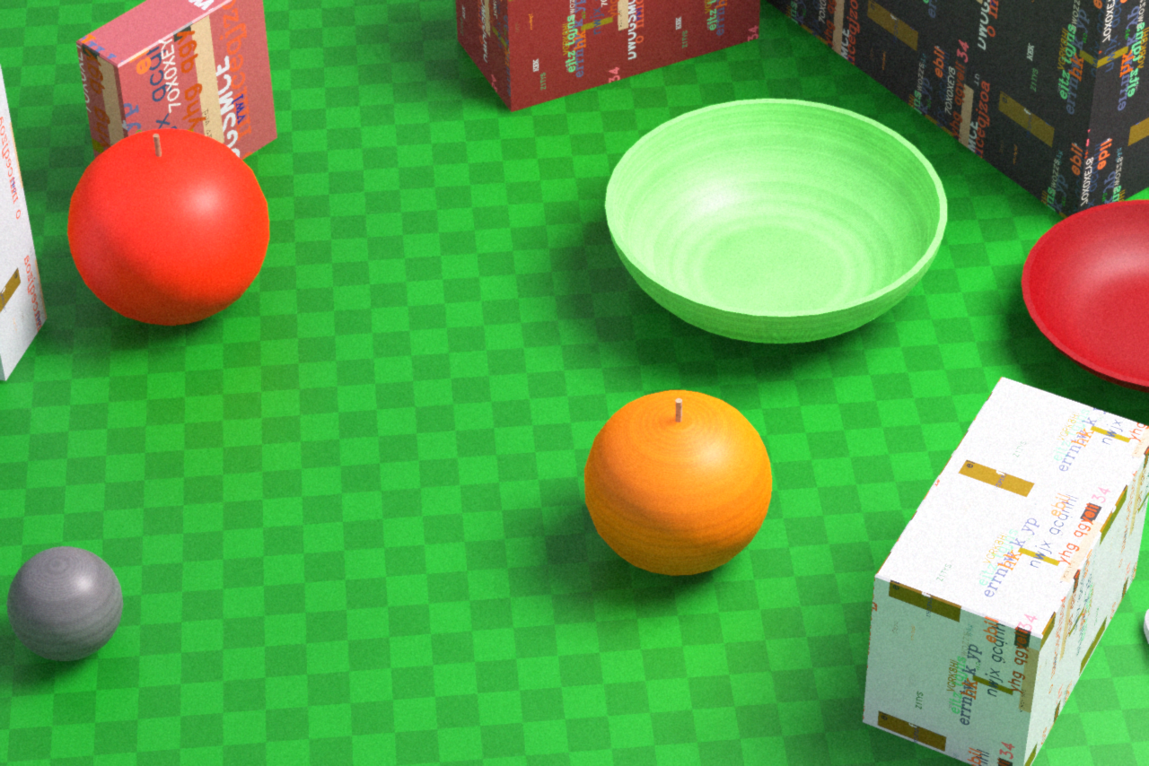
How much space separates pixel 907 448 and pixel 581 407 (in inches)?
5.26

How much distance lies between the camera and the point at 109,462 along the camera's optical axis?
46.47 inches

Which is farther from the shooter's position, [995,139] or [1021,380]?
[995,139]

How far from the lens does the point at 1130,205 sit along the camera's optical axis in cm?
125.2

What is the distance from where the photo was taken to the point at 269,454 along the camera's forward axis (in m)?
1.182

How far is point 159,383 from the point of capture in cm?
121.4

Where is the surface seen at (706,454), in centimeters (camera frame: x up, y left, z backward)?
(-2.7, -4.9, -109.0)

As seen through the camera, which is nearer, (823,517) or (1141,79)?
(823,517)

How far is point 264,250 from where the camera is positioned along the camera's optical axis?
122.4cm

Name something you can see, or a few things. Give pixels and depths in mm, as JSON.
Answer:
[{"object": "ball", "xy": [65, 604], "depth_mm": 1074}, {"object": "box", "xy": [1007, 577], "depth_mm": 1019}]

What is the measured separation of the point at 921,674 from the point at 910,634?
19mm

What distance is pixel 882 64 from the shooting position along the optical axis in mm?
1346

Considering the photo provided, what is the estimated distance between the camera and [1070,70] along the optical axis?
48.59 inches

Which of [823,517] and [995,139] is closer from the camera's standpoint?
[823,517]

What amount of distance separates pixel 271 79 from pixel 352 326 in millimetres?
179

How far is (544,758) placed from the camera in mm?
1065

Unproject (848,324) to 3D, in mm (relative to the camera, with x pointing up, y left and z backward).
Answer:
(24, -111, -1190)

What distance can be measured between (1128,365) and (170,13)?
433 millimetres
